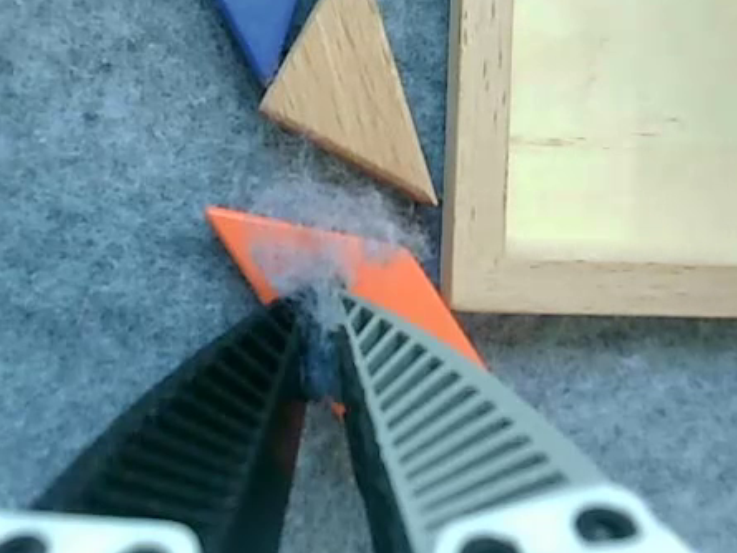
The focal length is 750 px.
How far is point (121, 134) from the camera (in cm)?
12.8
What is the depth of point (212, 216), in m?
0.12
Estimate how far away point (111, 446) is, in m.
0.09
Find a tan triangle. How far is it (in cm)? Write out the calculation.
Pixel: (335, 91)
Edges: (263, 112), (396, 72)
Size in pixels = sqrt((396 - 263)^2 + (112 - 72)^2) = 139 px
True size ≈ 2.3 cm
Depth = focal length * true size / size in pixels = 750 * 2.3 / 139 = 12.4 cm
